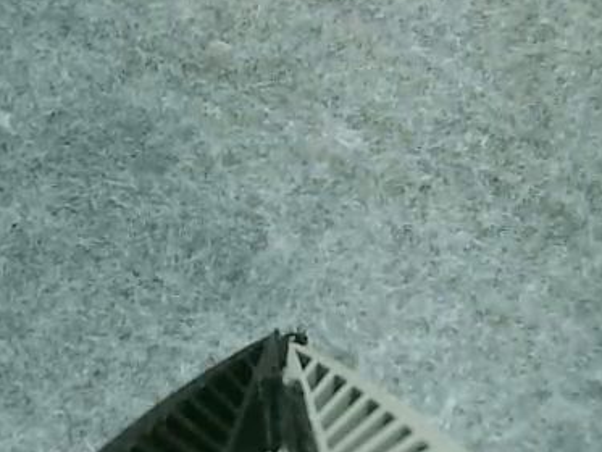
- Depth to the surface at (517, 431), please. Use cm. Roughly is fine.
- 17 centimeters
- How far is the surface at (588, 210) from me, looking through this camera? Use cm. Roughly is fine.
- 18 centimeters
- I want to know how far the surface at (154, 99) is from the surface at (15, 87). Use cm. Roughly is fine.
- 4 centimeters
- Depth estimate for the surface at (15, 87), please. Use cm. Roughly is fine.
- 19 centimeters
- Is the surface at (517, 168) at less than 40 centimeters from the camera? Yes or no?
- Yes
- How far away does the surface at (199, 62) sit from the point where this was shot? Use cm. Roughly is fine.
- 19 centimeters
- Where along the depth axis is the surface at (154, 99), counting from the camera? Use cm. Roughly is fine.
- 19 centimeters
- Find the distance between the surface at (121, 254) and the camera. Use cm. Roughly is fine.
- 18 centimeters
